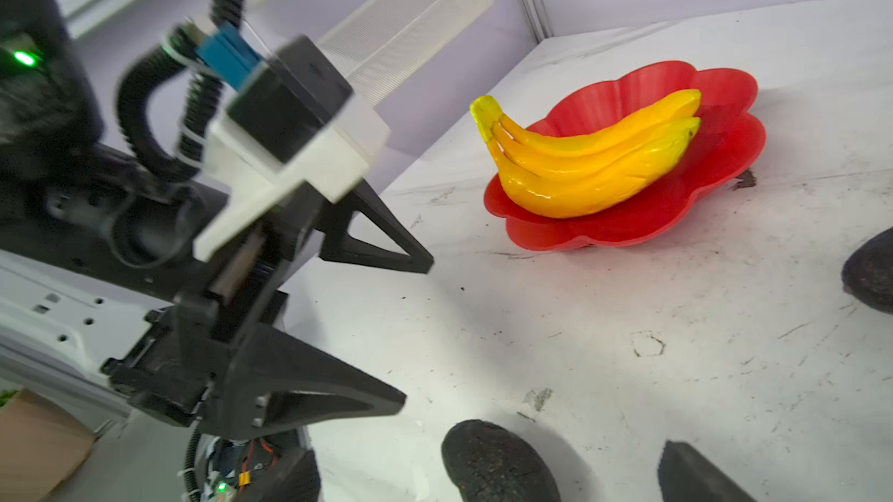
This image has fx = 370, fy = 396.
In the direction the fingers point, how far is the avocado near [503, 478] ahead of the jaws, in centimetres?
7 cm.
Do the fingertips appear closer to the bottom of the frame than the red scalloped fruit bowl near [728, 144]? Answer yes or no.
Yes.
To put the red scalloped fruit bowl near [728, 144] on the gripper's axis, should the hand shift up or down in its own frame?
Up.
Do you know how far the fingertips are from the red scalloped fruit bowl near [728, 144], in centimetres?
32 cm.
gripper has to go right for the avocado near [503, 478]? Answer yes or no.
Yes.
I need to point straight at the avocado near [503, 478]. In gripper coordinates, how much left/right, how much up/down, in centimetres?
1 cm right and 11 cm down.
